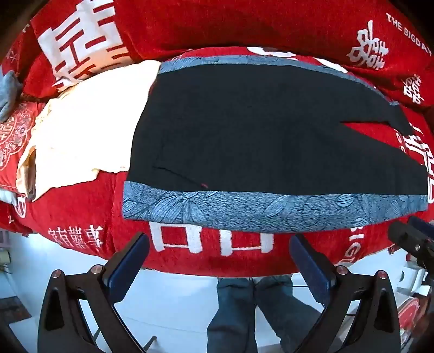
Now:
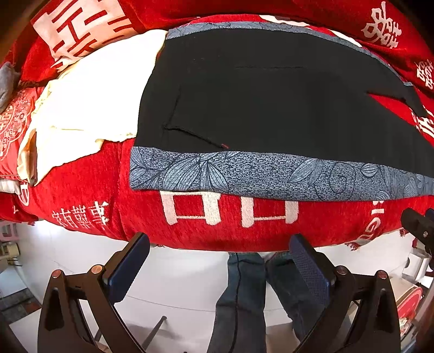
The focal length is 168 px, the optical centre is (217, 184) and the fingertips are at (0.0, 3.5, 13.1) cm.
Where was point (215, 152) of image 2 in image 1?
[195, 191]
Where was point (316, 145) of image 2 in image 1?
[288, 182]
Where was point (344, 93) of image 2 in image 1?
[319, 131]
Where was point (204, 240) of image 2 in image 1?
[188, 266]
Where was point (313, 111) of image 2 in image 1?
[287, 153]
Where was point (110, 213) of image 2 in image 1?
[104, 237]
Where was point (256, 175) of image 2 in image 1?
[232, 212]
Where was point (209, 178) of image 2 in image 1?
[191, 214]
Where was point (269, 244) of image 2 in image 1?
[247, 271]
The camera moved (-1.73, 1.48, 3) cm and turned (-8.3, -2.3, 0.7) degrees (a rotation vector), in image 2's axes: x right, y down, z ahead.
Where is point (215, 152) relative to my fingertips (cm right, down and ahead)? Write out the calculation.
In image 1: (195, 191)
Lens distortion: small
With the camera's turn undone = (195, 191) rotated by (8.3, 2.3, -0.7) degrees = (202, 167)
Disparity in y = 167 − 152 = 15 px
Pixels from centre = 167 − 184 = -17 px
Depth = (focal length × move down − pixels from centre × move ahead) / disparity = (168 × 1.48 − (-17) × 3) / 15 = (248.64 − (-51)) / 15 = 299.64 / 15 = 20.0 cm
Right of the camera = (x − centre x) × depth / focal length = (215 − 217) × 20.0 / 168 = -0.2 cm
Down from the camera = (y − centre y) × depth / focal length = (152 − 184) × 20.0 / 168 = -3.8 cm
Offset = (right, down, depth) − fingertips = (-0.2, -3.8, 20.0) − (0.0, 3.5, 13.1) = (-0.2, -7.3, 6.9) cm
Would the fingertips close on that exact spot? no
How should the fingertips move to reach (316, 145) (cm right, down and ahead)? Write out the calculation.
In image 1: (288, 182)
Lens distortion: too large to triangulate
Estimated depth ≈ 18.1 cm
Right of the camera ≈ 12.5 cm
Down from the camera ≈ -5.0 cm
Offset = (right, down, depth) − fingertips = (12.5, -5.0, 18.1) − (0.0, 3.5, 13.1) = (12.5, -8.5, 5.0) cm
Would the fingertips close on that exact spot? no
